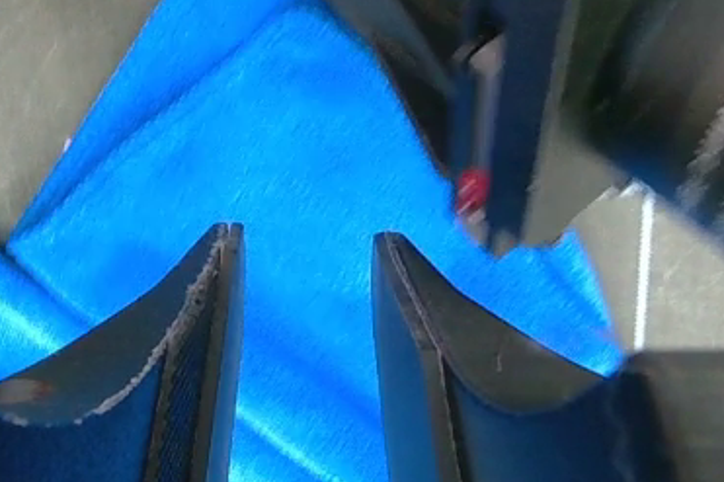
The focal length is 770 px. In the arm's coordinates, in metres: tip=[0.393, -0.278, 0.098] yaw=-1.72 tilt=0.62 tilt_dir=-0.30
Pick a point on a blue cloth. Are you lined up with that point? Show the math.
Blue cloth: pixel (246, 112)
Spot straight below the gripper: (281, 145)
Offset right in the picture: about -0.010 m
Offset up in the picture: about 0.010 m
Picture right, in the arm's axes = (cos(yaw), sin(yaw)) = (cos(-1.72), sin(-1.72)) = (-0.149, -0.989)
Picture up, in the arm's axes = (-sin(yaw), cos(yaw)) = (0.989, -0.149)
Move = offset right * picture right + offset up * picture up = -0.010 * (-0.149, -0.989) + 0.010 * (0.989, -0.149) = (0.011, 0.008) m
Goal = tip + move = (0.393, -0.278) + (0.011, 0.008) = (0.404, -0.270) m
Length of the move = sqrt(0.011^2 + 0.008^2) = 0.014 m
Lined up (within 0.02 m)? 0.014 < 0.02, so yes
